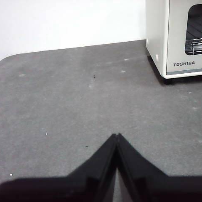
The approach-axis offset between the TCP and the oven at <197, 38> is 26.0 cm.
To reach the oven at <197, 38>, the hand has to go right.
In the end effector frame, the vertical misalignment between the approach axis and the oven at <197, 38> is 5.7 cm up.
